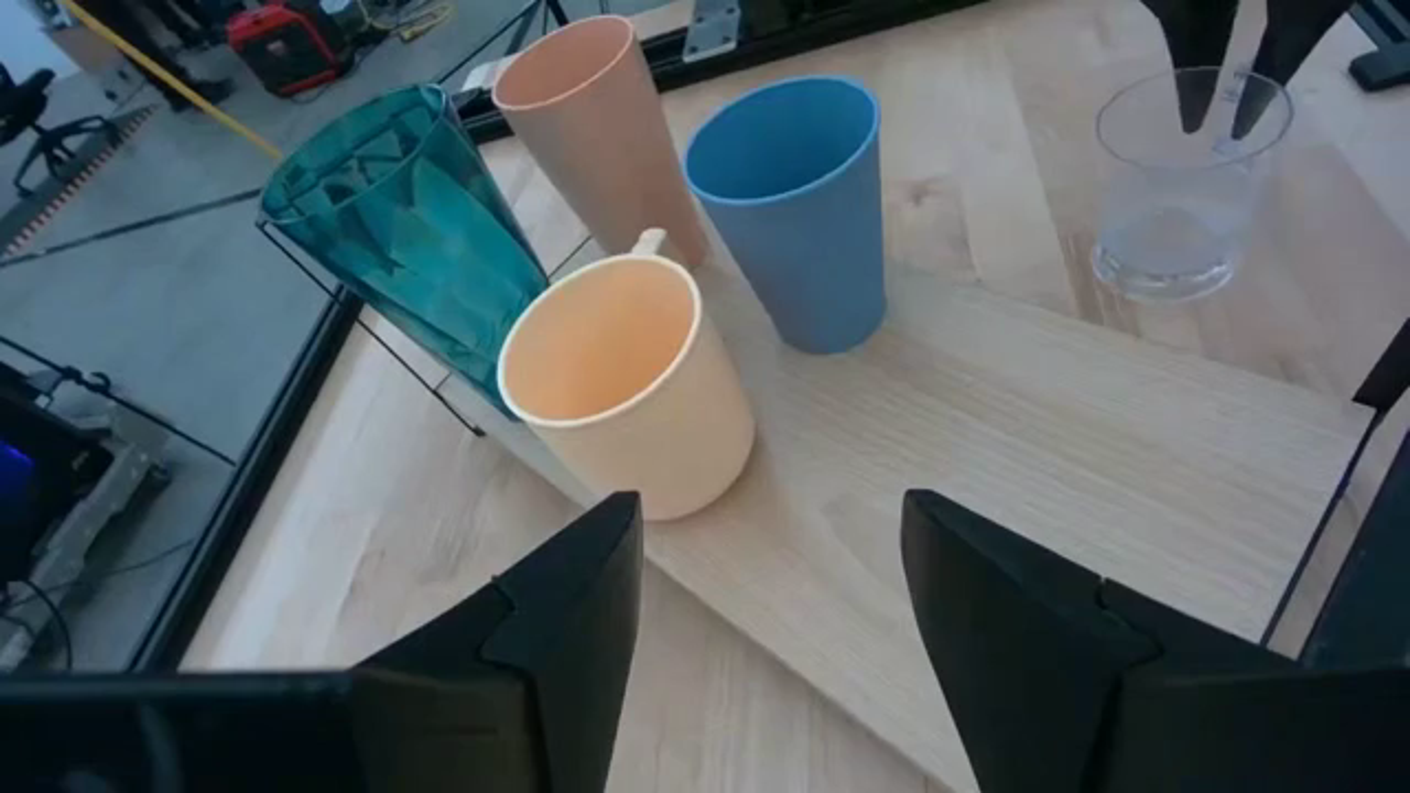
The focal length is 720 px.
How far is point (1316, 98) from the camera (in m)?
0.396
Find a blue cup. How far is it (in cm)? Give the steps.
Pixel: (781, 155)
Opposite edges: (779, 83), (790, 343)
Size in pixels = √((790 − 779)² + (343 − 83)²) = 260 px
Actual size ≈ 11.5 cm
Distance = focal length × actual size ÷ size in pixels = 720 × 11.5 ÷ 260 = 31.8 cm
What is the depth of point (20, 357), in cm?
264.8
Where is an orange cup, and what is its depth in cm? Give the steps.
Pixel: (576, 139)
Opposite edges: (549, 176), (669, 130)
Size in pixels = √((669 − 549)² + (176 − 130)²) = 129 px
Actual size ≈ 6.4 cm
Distance = focal length × actual size ÷ size in pixels = 720 × 6.4 ÷ 129 = 35.7 cm
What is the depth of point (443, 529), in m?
0.424
